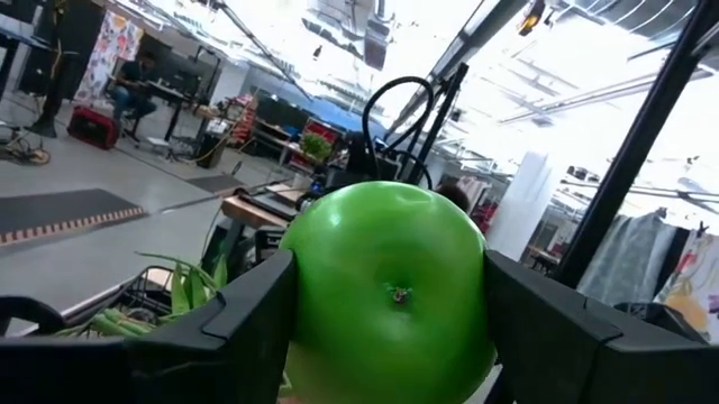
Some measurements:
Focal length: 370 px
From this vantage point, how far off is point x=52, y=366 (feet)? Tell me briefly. Roughly 0.1 ft.
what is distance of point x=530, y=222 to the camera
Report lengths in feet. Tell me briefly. I'd say 17.1 ft.
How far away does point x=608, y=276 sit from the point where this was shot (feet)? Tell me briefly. I'd estimate 8.7 ft.
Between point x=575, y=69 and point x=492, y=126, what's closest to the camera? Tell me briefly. I'd say point x=575, y=69.
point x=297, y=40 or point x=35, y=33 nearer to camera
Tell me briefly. Going with point x=35, y=33.
